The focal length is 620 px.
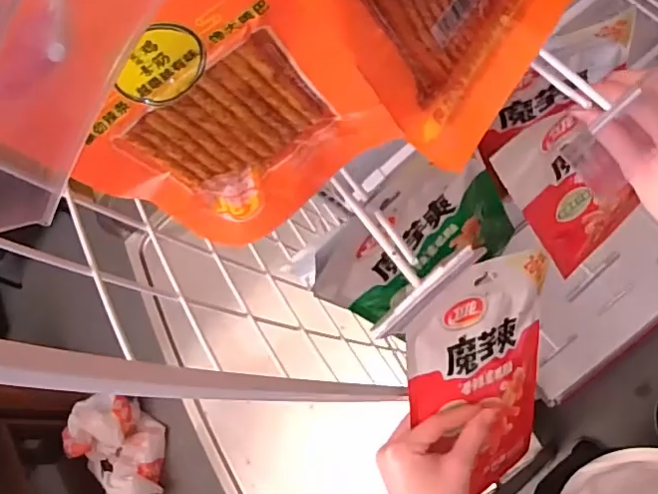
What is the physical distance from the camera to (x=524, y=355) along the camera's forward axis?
53.0cm

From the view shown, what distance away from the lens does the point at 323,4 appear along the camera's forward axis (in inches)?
9.63

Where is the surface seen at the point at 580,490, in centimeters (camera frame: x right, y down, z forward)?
(21.4, 22.2, 48.7)

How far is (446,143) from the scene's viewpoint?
1.182ft

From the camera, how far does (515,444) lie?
0.562 meters

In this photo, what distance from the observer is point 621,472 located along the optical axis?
1.584 feet

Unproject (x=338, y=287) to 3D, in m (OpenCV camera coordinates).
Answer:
(0.007, 0.029, 0.454)

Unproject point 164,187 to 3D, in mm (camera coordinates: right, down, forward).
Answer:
(-87, -30, 311)

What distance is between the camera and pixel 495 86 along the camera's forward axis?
0.357 meters

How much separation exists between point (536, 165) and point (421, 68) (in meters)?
0.139

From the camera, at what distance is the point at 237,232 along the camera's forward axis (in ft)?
1.163

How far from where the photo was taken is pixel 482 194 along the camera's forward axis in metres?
0.500

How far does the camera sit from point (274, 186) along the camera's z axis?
1.102 feet
